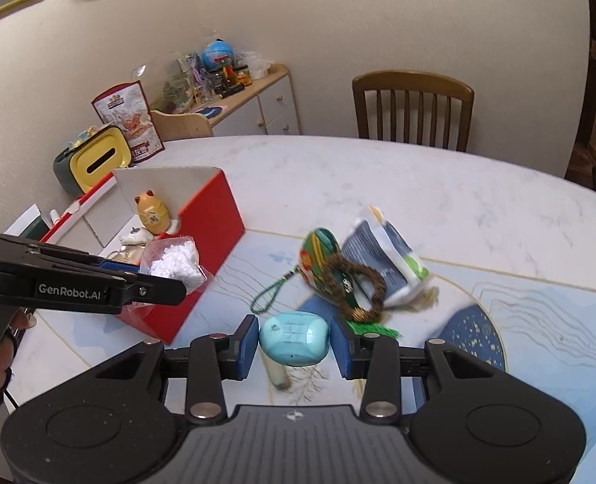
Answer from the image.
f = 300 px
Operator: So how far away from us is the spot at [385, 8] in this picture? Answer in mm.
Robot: 801
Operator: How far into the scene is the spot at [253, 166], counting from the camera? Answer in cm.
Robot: 57.5
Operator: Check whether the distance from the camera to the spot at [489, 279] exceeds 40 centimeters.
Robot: no
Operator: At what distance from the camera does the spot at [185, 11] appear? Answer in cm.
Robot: 89.7
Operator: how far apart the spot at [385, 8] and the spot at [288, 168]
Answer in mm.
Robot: 823
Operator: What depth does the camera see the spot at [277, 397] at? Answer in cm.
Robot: 25.5
